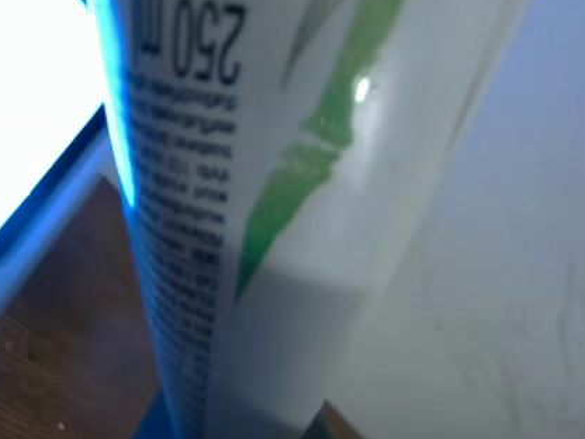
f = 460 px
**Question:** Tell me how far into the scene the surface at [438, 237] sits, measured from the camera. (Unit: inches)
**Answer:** Looks like 9.1 in.

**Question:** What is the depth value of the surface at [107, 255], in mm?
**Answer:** Maybe 219 mm.

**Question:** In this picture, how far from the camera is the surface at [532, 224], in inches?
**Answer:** Maybe 8.6 in.

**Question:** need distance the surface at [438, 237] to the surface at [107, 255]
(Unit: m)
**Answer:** That's roughly 0.163 m.

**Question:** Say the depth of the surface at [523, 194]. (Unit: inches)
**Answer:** 8.2 in or so.

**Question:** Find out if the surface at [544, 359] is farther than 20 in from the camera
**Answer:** no

